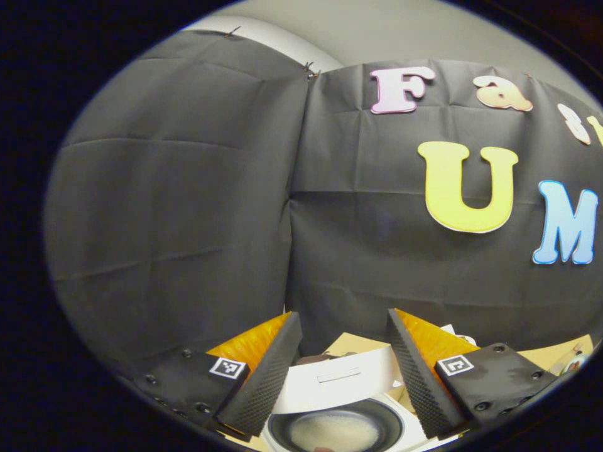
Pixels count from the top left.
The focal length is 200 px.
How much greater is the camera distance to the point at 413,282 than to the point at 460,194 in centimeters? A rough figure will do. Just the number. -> 10
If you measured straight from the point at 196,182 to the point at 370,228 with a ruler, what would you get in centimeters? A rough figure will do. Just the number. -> 62
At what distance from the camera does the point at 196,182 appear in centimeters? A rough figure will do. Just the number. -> 59
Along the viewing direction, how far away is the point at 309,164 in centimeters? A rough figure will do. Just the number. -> 80
